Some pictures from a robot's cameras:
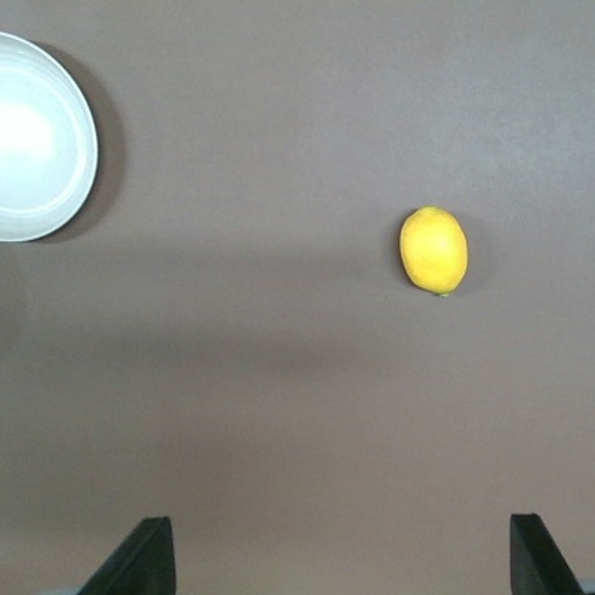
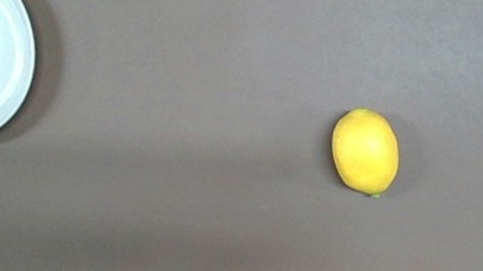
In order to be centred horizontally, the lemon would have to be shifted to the left.
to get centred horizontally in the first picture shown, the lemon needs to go left.
